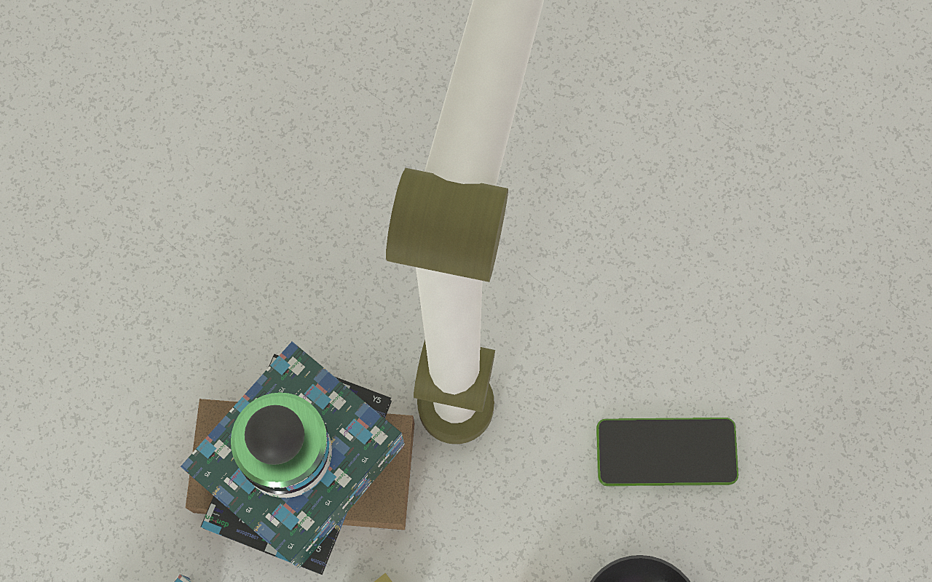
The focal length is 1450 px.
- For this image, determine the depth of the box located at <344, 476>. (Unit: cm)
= 134
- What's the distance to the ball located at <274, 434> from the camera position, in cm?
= 123
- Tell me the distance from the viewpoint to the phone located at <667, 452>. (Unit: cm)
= 147
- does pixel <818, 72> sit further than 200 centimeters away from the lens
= no
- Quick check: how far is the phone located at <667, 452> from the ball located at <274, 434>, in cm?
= 44
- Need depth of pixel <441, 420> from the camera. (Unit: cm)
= 146
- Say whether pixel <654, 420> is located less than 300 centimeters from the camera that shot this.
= yes
